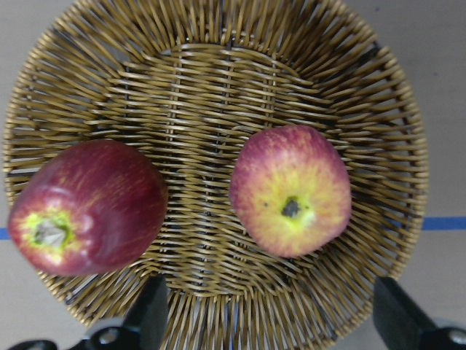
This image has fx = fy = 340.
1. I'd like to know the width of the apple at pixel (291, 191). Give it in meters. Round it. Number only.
0.06
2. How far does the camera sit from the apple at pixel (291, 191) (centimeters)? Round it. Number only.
18
